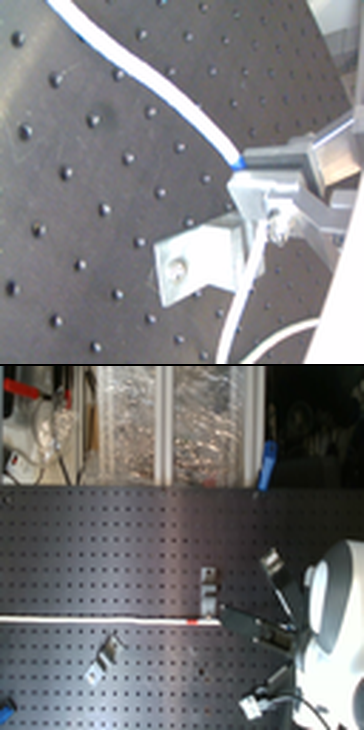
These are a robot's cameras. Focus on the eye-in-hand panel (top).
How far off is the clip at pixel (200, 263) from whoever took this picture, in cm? 18 cm from the camera.
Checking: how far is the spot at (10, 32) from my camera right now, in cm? Its depth is about 12 cm.
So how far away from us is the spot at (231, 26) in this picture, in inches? It's about 8 in away.
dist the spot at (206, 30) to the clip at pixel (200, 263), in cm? Around 12 cm, point to point.
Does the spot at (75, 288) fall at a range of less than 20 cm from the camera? Yes
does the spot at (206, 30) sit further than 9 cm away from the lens Yes
